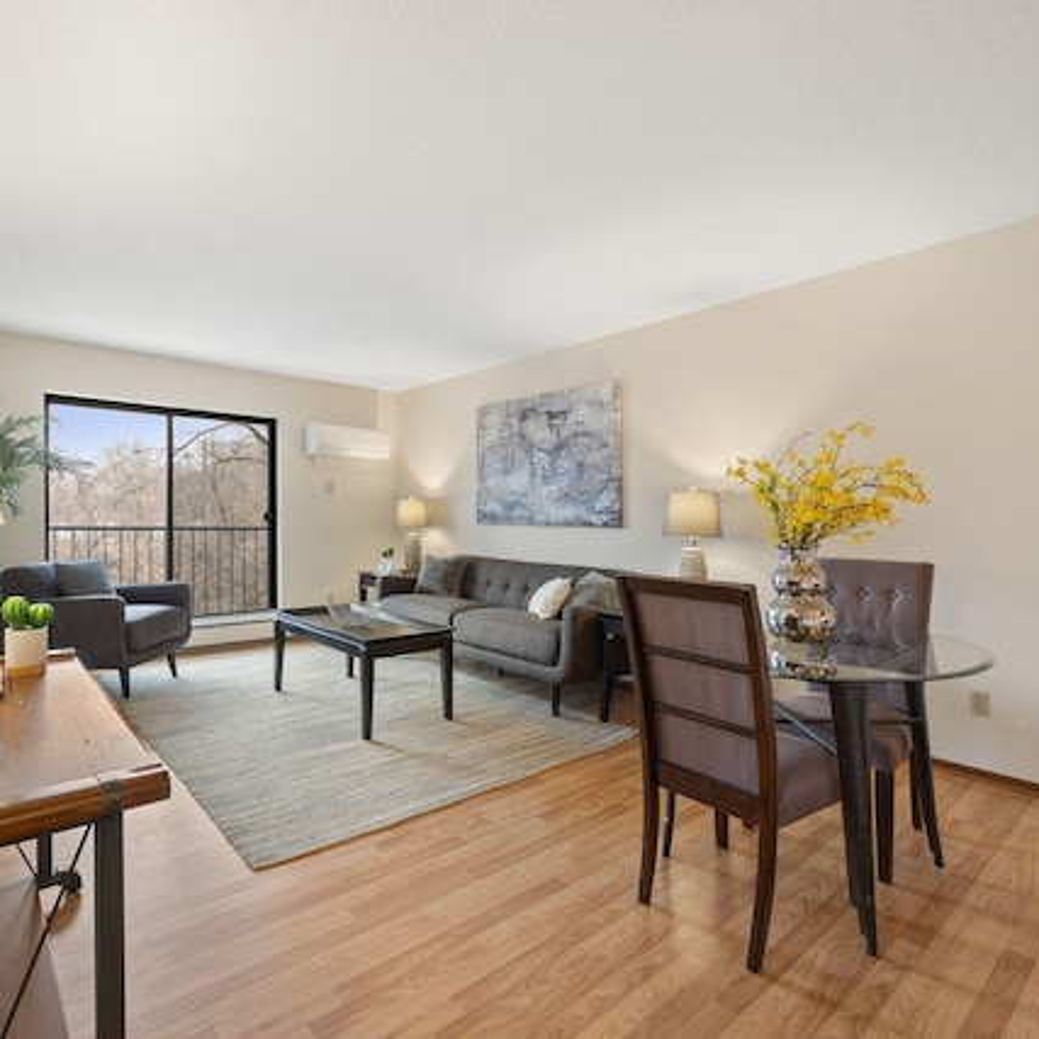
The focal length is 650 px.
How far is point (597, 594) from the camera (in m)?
3.81
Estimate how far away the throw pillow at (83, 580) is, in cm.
404.3
